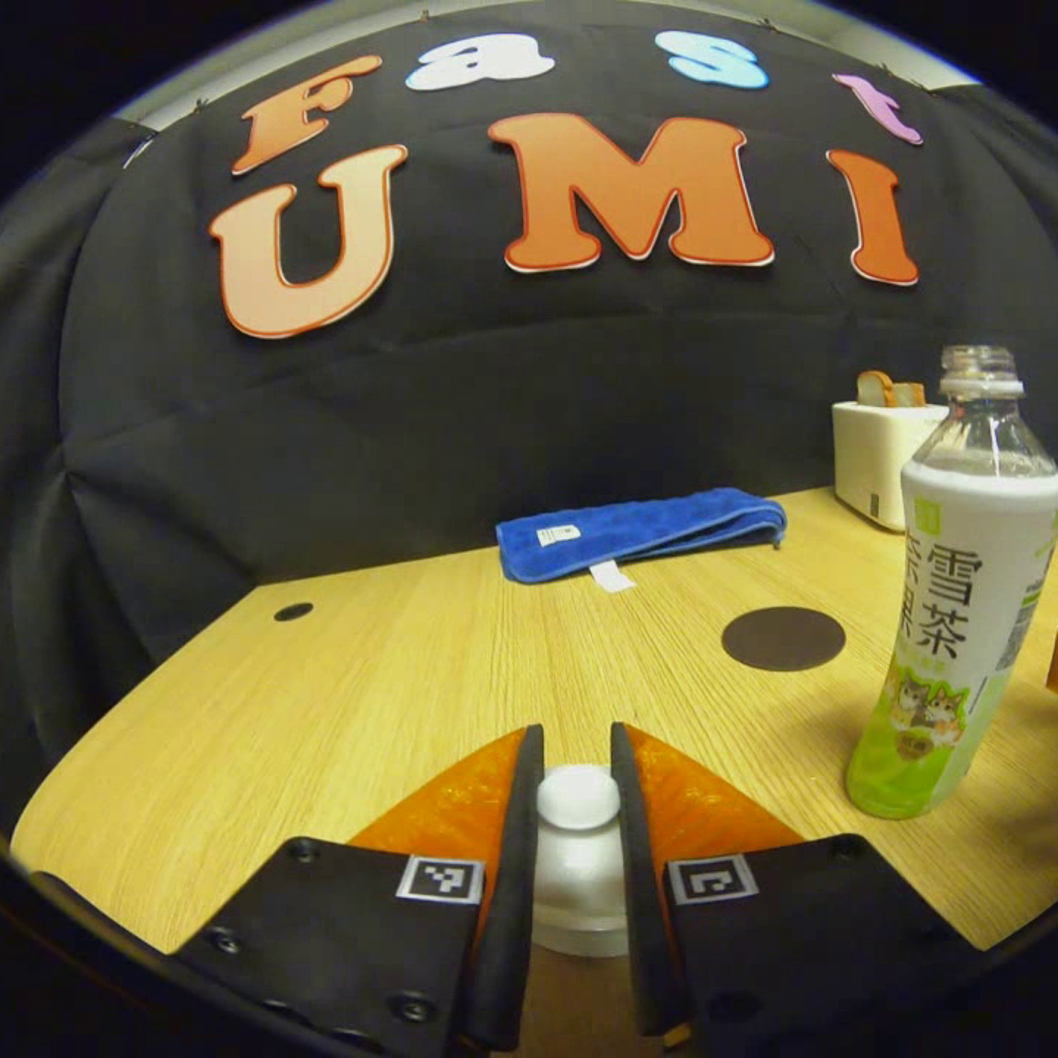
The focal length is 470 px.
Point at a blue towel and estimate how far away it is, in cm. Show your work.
Pixel: (650, 526)
Edge pixels: (500, 555), (781, 507)
Size in pixels = sqrt((781 - 500)^2 + (555 - 507)^2) = 285 px
True size ≈ 37.2 cm
Distance = focal length * true size / size in pixels = 470 * 37.2 / 285 = 61.3 cm
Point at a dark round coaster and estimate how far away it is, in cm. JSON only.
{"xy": [786, 637], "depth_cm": 34.3}
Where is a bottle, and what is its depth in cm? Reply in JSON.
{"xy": [930, 685], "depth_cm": 12.7}
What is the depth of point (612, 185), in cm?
46.8
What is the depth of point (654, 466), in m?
0.660
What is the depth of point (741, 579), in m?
0.472
